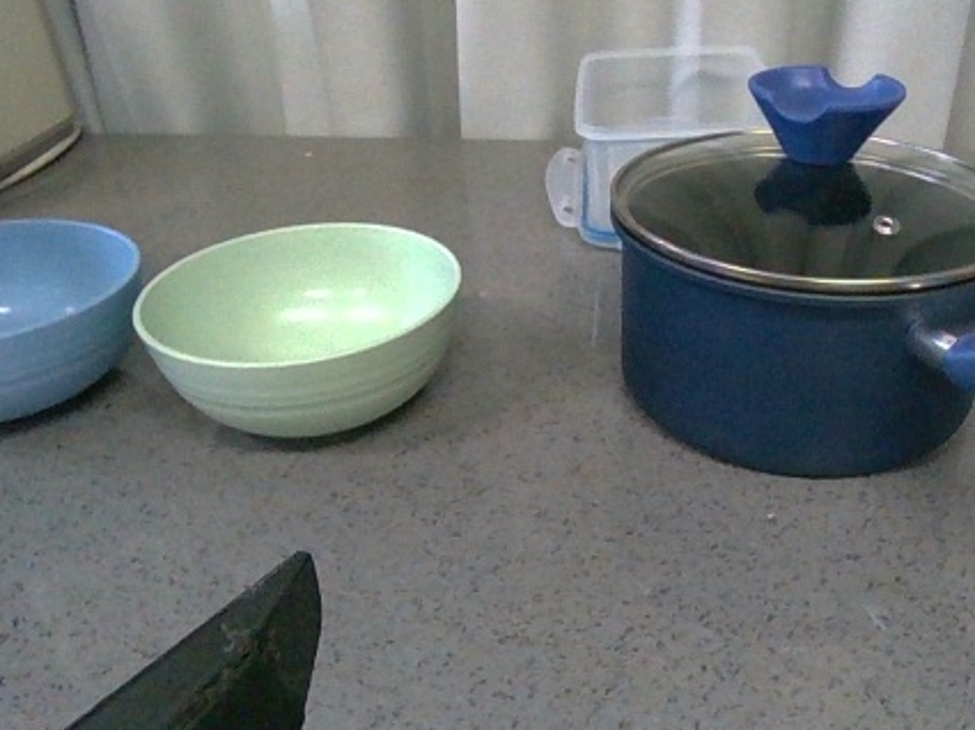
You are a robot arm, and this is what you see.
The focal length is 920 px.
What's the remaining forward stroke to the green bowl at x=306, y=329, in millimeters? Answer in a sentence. The fingertips would draw level with the green bowl at x=306, y=329 after a forward move of 312 millimeters.
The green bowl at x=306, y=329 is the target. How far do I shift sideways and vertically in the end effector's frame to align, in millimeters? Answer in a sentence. To center the green bowl at x=306, y=329 on the tool axis, the gripper moves 149 millimeters to the left and 130 millimeters down.
